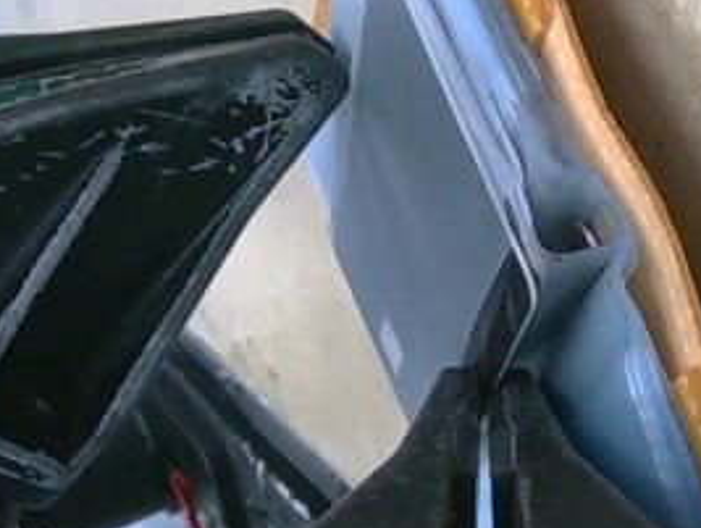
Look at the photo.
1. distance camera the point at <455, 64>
133 mm
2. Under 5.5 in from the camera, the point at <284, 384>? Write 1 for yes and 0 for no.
0
